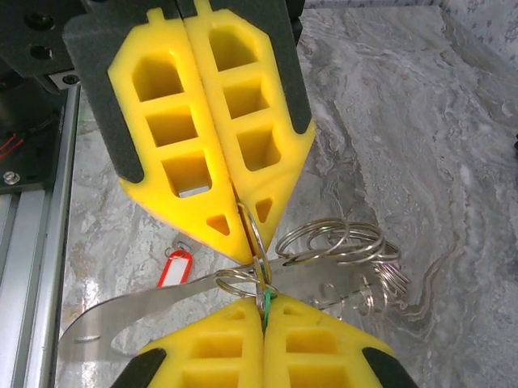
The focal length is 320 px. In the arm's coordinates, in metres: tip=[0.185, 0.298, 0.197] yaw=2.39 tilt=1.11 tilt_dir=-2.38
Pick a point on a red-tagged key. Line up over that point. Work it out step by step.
Red-tagged key: at (179, 264)
Going straight down, the gripper lands: below the image
Offset right in the image ≈ -0.055 m
Offset up in the image ≈ 0.095 m
Image right, in the arm's axes = (cos(yaw), sin(yaw)) = (cos(2.39), sin(2.39)) = (-0.731, 0.683)
Image up, in the arm's axes = (-sin(yaw), cos(yaw)) = (-0.683, -0.731)
Move = offset right × image right + offset up × image up = -0.055 × (-0.731, 0.683) + 0.095 × (-0.683, -0.731) = (-0.025, -0.107) m
Target = tip + move = (0.185, 0.298) + (-0.025, -0.107) = (0.160, 0.191) m
Distance to move = √((-0.025)² + (-0.107)²) = 0.110 m
Already lined up (within 0.02 m)? 0.110 ≥ 0.02, so no
